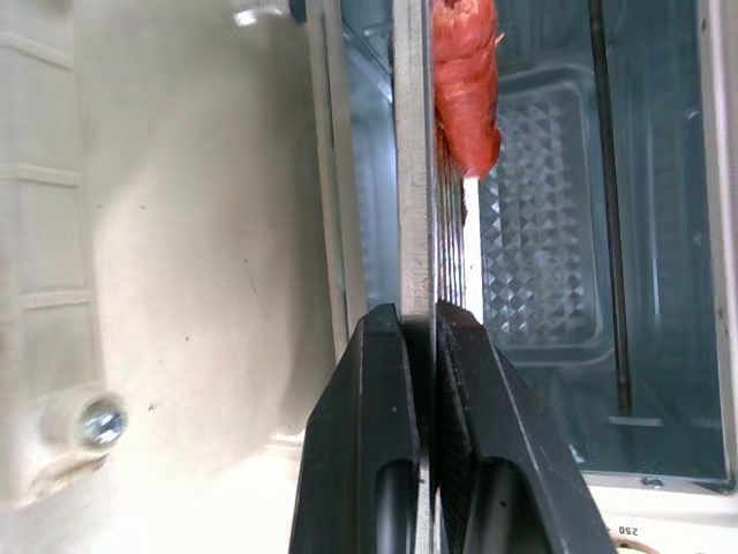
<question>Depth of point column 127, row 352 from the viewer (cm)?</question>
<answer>I'd estimate 14.8cm.</answer>
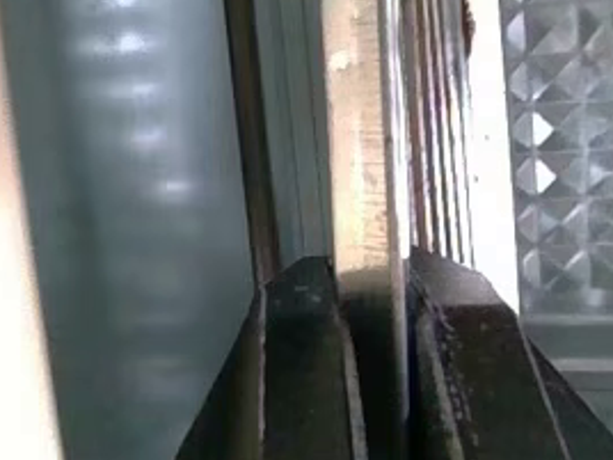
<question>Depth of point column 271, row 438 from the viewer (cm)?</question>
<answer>I'd estimate 6.6cm.</answer>
